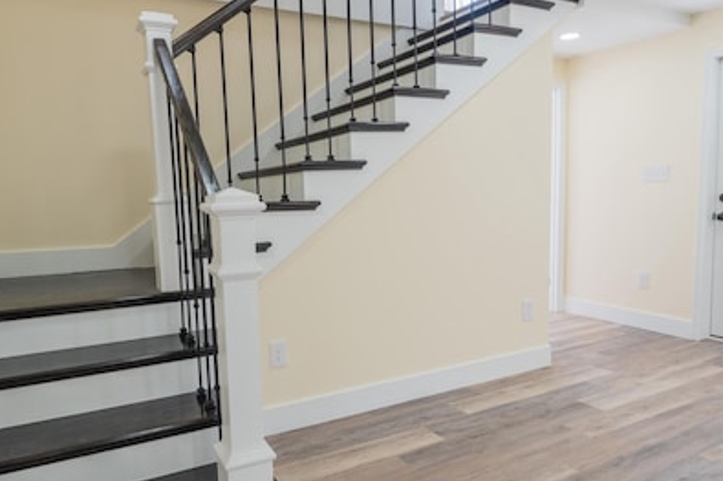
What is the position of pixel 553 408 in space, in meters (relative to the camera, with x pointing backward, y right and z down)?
(-2.81, 1.01, 0.89)

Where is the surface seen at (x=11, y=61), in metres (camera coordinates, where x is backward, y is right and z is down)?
(-2.73, -1.78, -0.91)

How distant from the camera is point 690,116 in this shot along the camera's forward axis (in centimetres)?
393

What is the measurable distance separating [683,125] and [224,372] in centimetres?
386

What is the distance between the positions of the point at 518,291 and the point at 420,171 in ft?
3.44

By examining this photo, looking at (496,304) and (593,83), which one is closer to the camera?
(496,304)

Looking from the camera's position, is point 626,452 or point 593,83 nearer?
point 626,452

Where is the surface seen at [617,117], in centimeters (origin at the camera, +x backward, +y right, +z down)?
(-445, 209, -100)

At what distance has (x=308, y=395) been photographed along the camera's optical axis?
268 centimetres

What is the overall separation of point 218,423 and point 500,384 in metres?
1.90

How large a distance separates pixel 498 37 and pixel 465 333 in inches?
67.0

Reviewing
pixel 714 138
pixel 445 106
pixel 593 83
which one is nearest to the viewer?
pixel 445 106

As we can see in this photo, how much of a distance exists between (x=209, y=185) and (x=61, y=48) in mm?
1879

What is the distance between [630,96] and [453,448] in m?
3.34

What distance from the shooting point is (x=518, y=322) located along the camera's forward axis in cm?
335

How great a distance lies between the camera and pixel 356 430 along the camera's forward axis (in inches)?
102

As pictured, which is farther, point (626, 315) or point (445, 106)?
point (626, 315)

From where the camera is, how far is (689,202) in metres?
3.96

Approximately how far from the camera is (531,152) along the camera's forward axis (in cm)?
330

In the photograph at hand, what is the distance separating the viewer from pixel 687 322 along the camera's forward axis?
400cm

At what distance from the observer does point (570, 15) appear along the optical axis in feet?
11.3

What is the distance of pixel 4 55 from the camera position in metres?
2.72

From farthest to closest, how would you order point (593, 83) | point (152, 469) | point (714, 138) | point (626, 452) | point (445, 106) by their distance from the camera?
point (593, 83) → point (714, 138) → point (445, 106) → point (626, 452) → point (152, 469)
